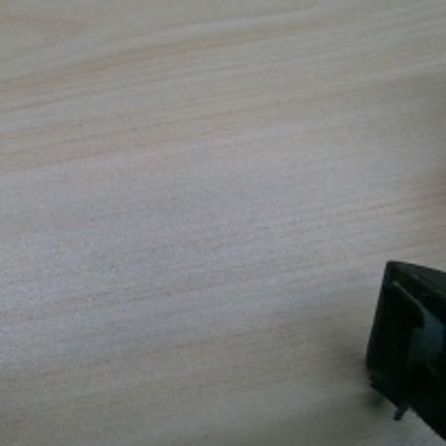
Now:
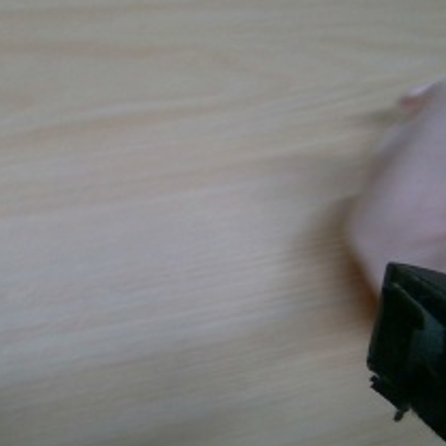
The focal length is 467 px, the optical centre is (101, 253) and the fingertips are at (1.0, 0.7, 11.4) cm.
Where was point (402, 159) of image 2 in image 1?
out of view
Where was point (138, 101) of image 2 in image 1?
[214, 21]
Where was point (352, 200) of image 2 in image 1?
out of view
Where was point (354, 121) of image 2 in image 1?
out of view
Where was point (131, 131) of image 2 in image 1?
[207, 56]
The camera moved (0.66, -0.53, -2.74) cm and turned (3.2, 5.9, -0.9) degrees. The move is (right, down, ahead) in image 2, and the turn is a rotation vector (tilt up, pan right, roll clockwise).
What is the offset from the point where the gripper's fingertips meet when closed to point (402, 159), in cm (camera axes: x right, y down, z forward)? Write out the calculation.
In image 1: out of view, so can't triangulate
Estimated depth ≈ 12.4 cm
Right of the camera = (x - centre x) · depth / focal length = (402 - 101) · 12.4 / 467 = 8.0 cm
Down from the camera = (y - centre y) · depth / focal length = (159 - 253) · 12.4 / 467 = -2.5 cm
Offset = (right, down, depth) - fingertips = (8.0, -2.5, 12.4) - (1.0, 0.7, 11.4) = (7.0, -3.2, 1.0) cm
Between the fingers? no
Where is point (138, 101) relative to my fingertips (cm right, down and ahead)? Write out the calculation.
In image 1: (214, 21)
Lens distortion: small
Without the rotation = (214, 21) rotated by (-3.2, -5.9, 0.9) degrees = (165, 58)
Shift in y = 58 - 101 = -43 px
Pixels from centre = 58 - 253 = -195 px
Depth = (focal length · move down - pixels from centre · move ahead) / shift = (467 · (-0.53) - (-195) · (-2.74)) / (-43) = (-247.51 - 534.3) / (-43) = -781.81 / (-43) = 18.2 cm
Right of the camera = (x - centre x) · depth / focal length = (138 - 101) · 18.2 / 467 = 1.4 cm
Down from the camera = (y - centre y) · depth / focal length = (101 - 253) · 18.2 / 467 = -5.9 cm
Offset = (right, down, depth) - fingertips = (1.4, -5.9, 18.2) - (1.0, 0.7, 11.4) = (0.4, -6.6, 6.8) cm
Between the fingers? no
